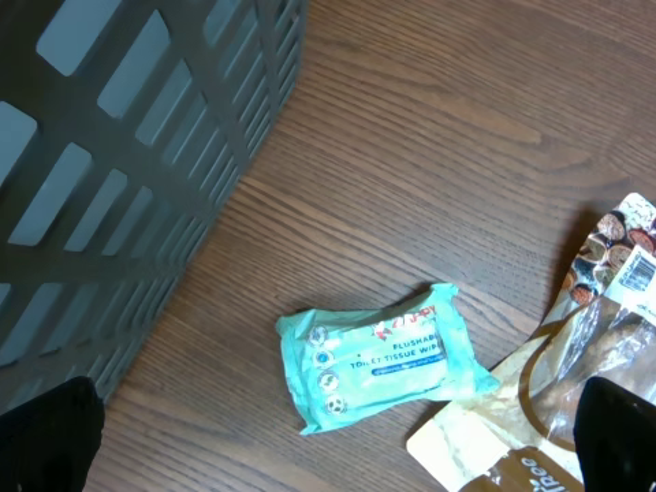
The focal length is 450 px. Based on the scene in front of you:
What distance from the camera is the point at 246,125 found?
25.2 centimetres

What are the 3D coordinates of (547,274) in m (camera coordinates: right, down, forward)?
(0.153, 0.020, 0.312)

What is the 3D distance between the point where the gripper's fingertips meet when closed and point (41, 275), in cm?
9.6

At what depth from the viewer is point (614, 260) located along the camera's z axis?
0.927 ft

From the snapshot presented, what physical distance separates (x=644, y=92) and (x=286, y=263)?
29.1 centimetres

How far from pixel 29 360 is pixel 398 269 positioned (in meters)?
0.223

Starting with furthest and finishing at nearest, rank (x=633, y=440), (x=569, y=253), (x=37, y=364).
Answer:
1. (x=569, y=253)
2. (x=37, y=364)
3. (x=633, y=440)

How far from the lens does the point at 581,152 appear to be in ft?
1.058

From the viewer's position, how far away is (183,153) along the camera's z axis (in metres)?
0.187

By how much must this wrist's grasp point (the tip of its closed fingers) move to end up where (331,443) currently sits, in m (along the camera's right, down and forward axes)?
(0.005, 0.099, 0.203)

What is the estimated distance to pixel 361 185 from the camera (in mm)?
318

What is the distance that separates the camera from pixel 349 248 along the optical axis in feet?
1.025

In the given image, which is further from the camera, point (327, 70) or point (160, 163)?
point (327, 70)

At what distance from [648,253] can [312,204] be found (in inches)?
8.58

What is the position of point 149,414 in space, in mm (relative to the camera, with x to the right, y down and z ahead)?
(-122, 115, 299)

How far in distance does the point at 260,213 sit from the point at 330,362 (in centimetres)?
11.4

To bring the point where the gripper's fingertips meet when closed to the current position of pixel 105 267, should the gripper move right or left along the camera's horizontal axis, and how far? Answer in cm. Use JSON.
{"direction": "left", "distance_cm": 8.6}

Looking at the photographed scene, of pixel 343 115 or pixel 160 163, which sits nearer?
pixel 160 163

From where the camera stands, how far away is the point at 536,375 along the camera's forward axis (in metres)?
0.287

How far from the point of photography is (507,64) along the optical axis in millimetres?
329

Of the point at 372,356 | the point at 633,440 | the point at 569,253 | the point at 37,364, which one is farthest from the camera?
the point at 569,253

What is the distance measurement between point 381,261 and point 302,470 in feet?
0.495

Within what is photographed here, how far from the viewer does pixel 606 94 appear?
32.8 cm

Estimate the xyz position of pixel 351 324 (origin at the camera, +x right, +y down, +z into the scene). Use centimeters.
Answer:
(1.5, 5.0, 28.2)

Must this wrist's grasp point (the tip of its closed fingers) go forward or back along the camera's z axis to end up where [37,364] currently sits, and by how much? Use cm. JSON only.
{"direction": "forward", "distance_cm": 6.3}

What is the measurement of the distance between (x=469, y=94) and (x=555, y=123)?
0.216 feet

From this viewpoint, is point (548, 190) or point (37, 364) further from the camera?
point (548, 190)
